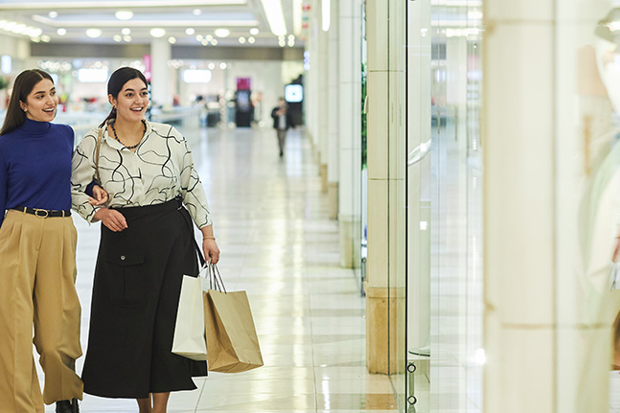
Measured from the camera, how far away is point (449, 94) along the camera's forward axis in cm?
359

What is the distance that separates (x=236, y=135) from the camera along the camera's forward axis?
4530 cm

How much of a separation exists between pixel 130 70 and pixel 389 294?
82.6 inches

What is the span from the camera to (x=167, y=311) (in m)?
4.66

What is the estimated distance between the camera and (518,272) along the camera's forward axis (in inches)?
98.8

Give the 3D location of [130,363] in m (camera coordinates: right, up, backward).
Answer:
(-0.76, -0.67, -4.60)

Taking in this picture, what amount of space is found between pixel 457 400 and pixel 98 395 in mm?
1843

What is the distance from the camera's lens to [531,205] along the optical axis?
248 centimetres

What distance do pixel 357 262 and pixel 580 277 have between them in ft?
24.8

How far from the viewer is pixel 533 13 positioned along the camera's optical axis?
2.44 metres

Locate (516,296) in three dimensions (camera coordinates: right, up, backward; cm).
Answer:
(49, -21, -252)

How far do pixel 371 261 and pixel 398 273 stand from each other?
22 centimetres

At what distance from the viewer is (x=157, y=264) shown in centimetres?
462

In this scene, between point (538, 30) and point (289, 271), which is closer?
point (538, 30)

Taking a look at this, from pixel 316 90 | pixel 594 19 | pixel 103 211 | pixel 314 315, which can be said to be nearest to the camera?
pixel 594 19

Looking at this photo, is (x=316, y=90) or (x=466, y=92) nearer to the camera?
(x=466, y=92)

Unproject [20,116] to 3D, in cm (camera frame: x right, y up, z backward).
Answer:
(-124, 39, -466)

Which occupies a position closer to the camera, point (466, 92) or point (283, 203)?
point (466, 92)

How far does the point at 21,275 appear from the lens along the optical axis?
4578mm

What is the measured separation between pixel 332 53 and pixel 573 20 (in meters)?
12.4

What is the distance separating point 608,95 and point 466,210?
37.2 inches

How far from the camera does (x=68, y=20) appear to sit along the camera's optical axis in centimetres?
3773

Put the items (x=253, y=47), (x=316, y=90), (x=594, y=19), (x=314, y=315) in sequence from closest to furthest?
(x=594, y=19) < (x=314, y=315) < (x=316, y=90) < (x=253, y=47)
